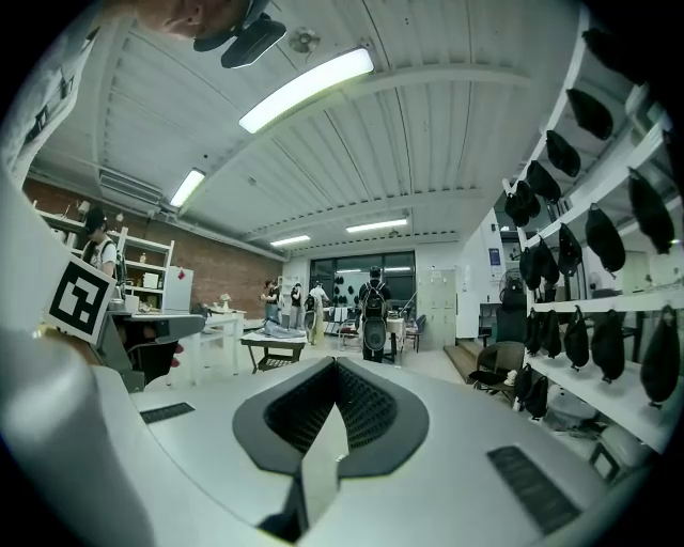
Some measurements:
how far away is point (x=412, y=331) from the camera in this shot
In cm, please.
313
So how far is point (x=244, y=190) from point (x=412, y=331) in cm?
418
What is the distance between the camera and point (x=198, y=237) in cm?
308
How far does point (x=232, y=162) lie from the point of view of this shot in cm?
150
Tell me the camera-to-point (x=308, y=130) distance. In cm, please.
138
